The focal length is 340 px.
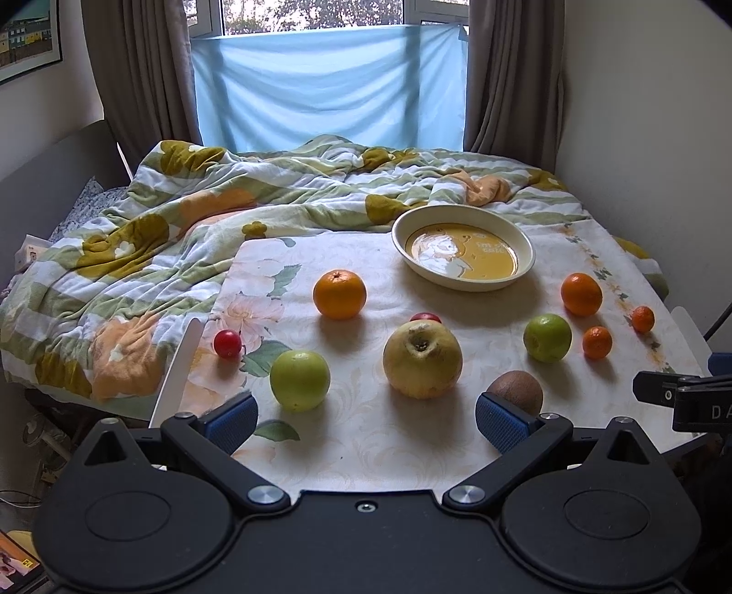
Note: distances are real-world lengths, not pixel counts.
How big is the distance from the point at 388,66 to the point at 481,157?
61.5cm

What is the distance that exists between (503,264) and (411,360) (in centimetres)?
24.5

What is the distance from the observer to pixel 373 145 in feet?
4.982

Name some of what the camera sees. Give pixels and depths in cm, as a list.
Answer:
- big yellow pomegranate [422, 361]: 27.6 cm

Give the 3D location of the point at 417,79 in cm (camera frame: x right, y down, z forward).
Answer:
(23.9, -112.5, 130.3)

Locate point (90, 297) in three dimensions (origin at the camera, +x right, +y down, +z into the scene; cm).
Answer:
(-71.9, -5.6, 67.3)

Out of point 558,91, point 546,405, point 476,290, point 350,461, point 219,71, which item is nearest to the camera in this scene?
point 350,461

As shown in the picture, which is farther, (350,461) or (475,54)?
(475,54)

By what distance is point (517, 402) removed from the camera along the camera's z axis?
0.848 ft

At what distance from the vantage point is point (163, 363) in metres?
0.602

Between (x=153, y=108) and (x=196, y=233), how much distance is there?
883 mm

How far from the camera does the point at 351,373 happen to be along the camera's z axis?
33.1cm

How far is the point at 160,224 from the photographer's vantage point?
85.5 cm

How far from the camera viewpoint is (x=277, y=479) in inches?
9.96

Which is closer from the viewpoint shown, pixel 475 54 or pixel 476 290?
pixel 476 290

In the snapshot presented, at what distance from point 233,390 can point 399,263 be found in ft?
0.874

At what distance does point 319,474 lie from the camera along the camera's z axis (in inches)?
10.17

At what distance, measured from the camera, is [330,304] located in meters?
0.358
